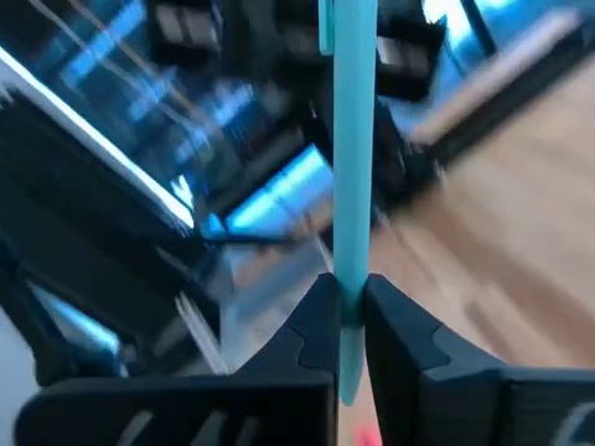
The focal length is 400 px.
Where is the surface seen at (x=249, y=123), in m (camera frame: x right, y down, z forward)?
(-0.133, -0.280, 1.138)

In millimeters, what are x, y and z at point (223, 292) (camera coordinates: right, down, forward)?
(-118, 113, 658)

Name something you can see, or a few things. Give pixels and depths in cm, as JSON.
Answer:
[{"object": "stick", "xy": [348, 136], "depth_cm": 9.1}]

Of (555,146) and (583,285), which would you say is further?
(555,146)

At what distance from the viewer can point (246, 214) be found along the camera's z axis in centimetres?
97.9

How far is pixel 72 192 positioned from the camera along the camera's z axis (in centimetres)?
54.3

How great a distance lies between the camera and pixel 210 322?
63.6 centimetres

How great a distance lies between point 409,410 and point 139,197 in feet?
11.36

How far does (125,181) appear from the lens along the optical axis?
3.23 metres

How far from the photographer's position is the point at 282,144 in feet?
3.15

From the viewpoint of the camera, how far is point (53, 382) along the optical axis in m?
0.67

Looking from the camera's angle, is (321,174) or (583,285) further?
(321,174)

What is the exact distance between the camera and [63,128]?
3065mm

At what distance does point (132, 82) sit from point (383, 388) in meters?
3.43

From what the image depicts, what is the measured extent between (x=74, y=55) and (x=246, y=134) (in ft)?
8.31

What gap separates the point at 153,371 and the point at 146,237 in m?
0.30

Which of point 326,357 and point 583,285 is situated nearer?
point 326,357

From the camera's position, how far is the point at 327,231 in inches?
25.31
